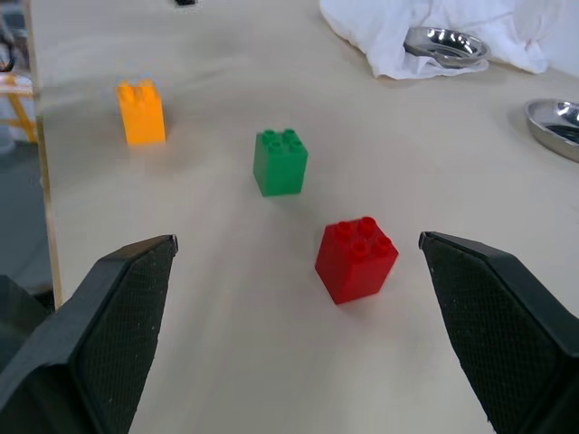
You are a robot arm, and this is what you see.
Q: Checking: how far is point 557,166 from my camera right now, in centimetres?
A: I'd say 36.7 cm.
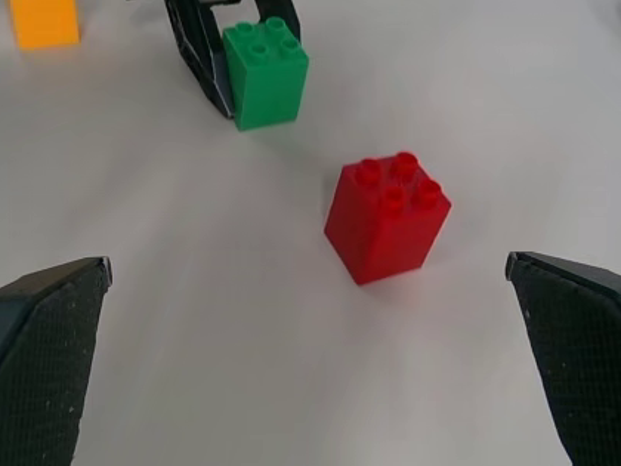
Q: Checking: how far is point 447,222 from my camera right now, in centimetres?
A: I'd say 26.3 cm.
